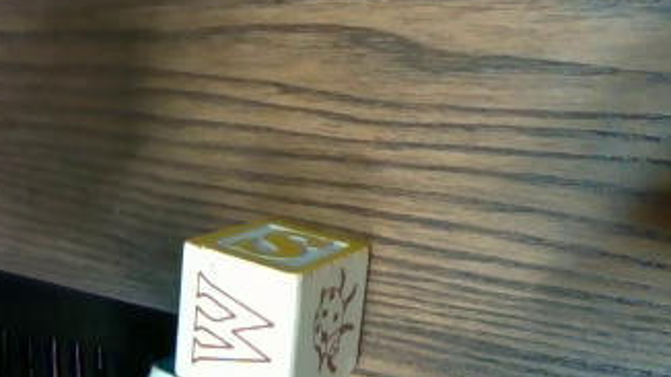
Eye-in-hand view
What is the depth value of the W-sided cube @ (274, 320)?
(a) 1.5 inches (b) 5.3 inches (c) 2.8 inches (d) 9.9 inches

(b)

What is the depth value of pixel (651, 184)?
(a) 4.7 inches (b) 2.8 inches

(a)

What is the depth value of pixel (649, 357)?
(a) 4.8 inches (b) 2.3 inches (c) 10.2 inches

(a)

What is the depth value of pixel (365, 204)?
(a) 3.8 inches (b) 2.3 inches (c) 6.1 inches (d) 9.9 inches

(c)

